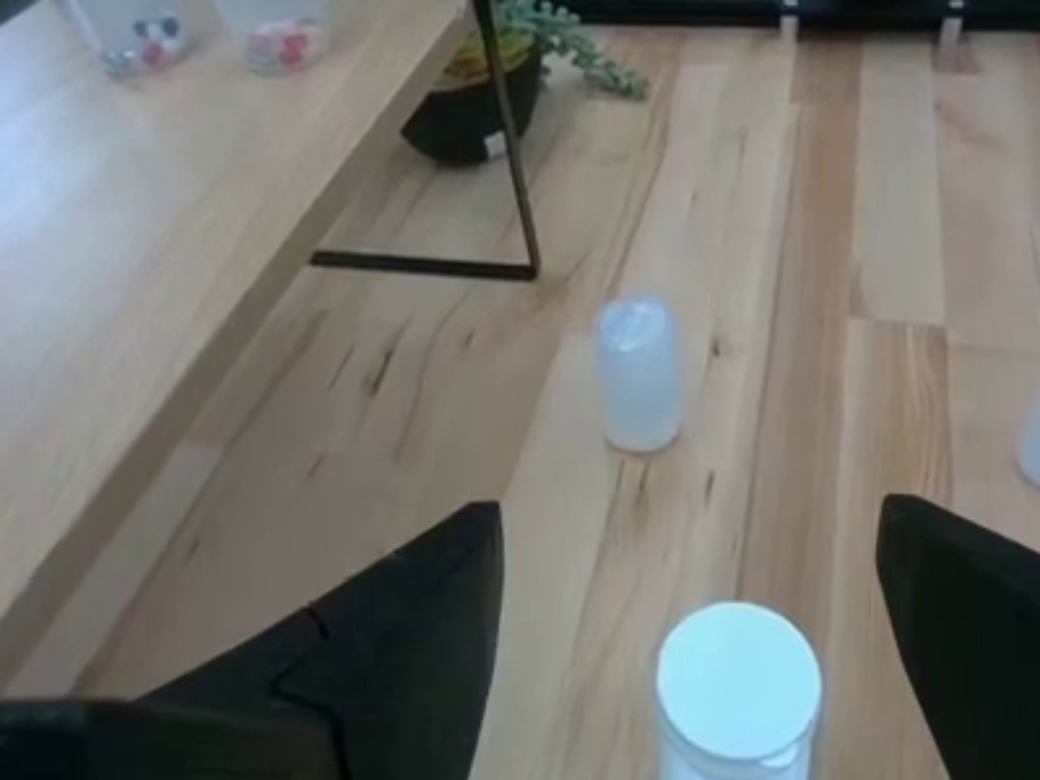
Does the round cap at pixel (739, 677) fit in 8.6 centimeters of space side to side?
yes
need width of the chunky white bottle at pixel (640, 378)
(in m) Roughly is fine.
0.03 meters
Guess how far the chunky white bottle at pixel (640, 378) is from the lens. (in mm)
324 millimeters
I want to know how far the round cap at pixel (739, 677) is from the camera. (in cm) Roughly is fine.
20 centimeters
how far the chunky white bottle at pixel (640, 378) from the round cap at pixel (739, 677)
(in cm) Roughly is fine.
14 centimeters
